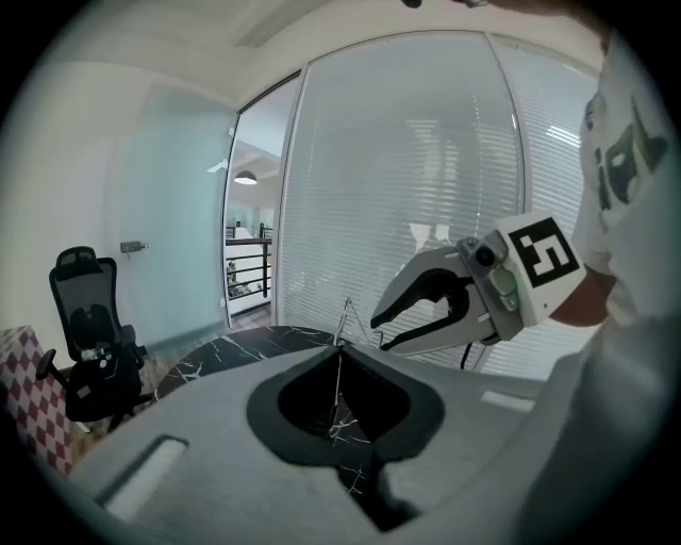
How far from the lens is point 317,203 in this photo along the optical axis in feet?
2.398

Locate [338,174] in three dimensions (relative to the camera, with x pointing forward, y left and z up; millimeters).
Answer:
(658, 7, 427)

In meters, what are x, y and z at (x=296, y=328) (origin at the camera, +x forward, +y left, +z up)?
(0.734, 0.212, -0.283)

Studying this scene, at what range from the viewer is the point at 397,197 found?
22.14 inches

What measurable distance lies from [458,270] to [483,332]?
0.059 m

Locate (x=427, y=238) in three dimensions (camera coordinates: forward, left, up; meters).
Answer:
(0.536, -0.313, 0.110)

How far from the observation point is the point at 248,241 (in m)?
1.858

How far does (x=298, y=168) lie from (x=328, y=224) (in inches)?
14.43

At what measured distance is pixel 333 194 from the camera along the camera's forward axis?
0.685 meters

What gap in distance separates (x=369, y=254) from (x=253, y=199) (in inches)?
125.52

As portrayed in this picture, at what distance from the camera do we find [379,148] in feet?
1.830

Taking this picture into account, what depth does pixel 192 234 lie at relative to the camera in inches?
42.92

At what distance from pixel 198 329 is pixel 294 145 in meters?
1.825

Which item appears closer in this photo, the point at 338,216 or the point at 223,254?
the point at 338,216

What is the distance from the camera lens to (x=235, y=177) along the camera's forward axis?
8.162 feet

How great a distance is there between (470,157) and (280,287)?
43.39 inches

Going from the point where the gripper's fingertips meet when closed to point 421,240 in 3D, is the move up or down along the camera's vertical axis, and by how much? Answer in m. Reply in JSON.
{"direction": "up", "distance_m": 0.161}

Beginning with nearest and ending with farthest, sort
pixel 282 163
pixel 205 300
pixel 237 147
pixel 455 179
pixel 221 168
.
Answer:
pixel 455 179 < pixel 282 163 < pixel 221 168 < pixel 205 300 < pixel 237 147

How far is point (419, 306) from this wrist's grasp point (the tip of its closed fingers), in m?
0.555

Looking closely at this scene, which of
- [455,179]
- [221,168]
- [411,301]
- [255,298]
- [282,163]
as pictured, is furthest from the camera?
[255,298]

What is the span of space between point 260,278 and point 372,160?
2164 mm

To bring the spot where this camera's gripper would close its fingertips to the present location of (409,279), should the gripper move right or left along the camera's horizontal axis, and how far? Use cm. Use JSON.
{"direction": "right", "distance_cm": 5.7}

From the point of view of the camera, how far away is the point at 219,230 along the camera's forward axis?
1316mm

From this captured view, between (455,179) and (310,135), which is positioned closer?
(455,179)

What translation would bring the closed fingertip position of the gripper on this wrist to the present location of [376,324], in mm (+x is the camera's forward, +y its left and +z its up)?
(30, -24, 4)

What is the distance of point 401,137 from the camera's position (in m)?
0.508

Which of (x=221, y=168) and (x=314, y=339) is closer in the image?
(x=314, y=339)
